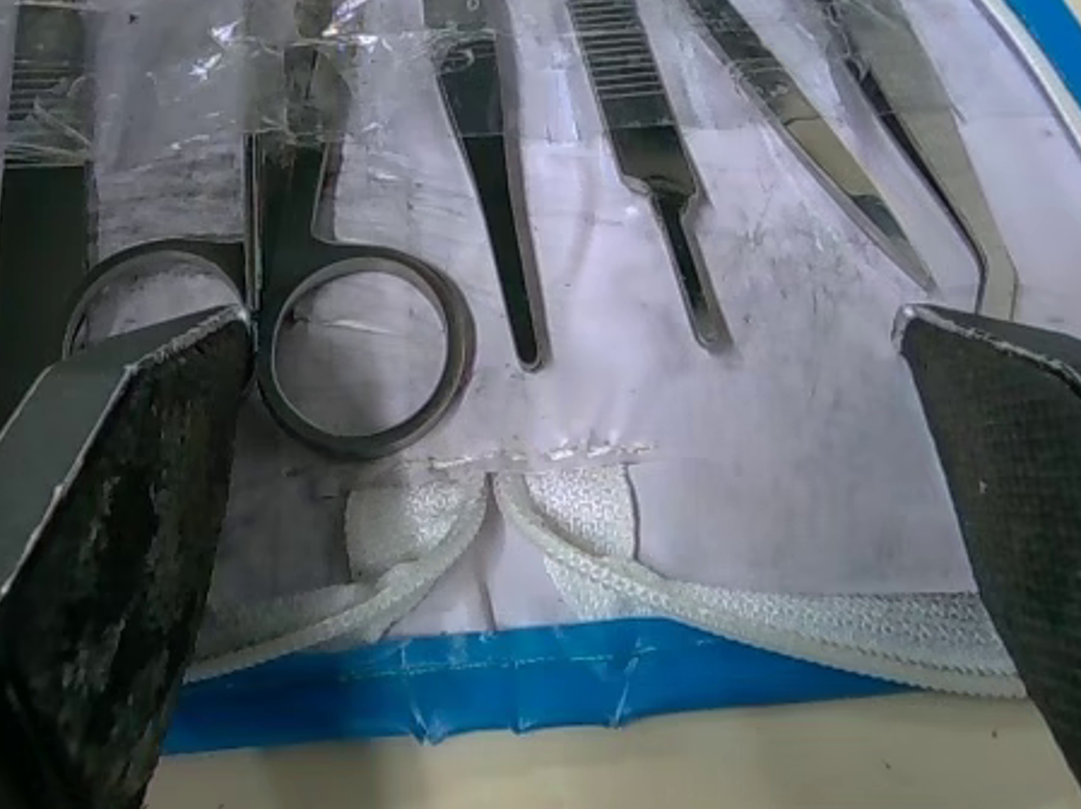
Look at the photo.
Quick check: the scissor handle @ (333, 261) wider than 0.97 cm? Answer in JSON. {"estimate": true}
